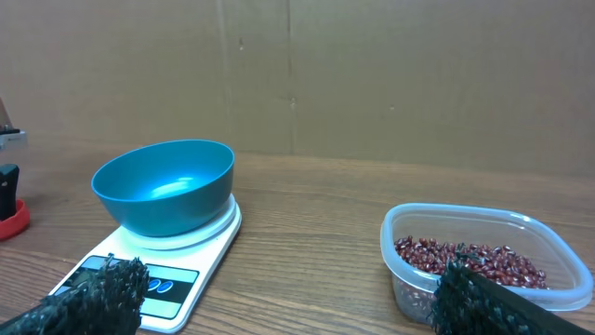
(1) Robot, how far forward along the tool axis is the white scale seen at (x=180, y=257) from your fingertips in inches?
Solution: It's 7.6 inches.
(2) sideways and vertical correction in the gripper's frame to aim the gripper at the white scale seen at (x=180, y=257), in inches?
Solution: Move the gripper 5.1 inches left and 6.4 inches down.
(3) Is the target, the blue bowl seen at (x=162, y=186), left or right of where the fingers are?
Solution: The blue bowl? left.
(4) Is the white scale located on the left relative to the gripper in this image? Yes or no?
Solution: yes
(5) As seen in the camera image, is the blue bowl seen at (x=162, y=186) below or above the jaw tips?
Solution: In the camera image, the blue bowl seen at (x=162, y=186) is above the jaw tips.
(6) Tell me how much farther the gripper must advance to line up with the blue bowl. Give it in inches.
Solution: Approximately 12.4 inches.
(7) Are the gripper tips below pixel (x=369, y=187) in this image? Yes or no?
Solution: Yes.
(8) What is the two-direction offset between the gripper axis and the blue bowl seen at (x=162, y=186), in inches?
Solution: In the end effector's frame, pointing the fingers straight at the blue bowl seen at (x=162, y=186) calls for a shift of 7.7 inches left and 5.5 inches down.
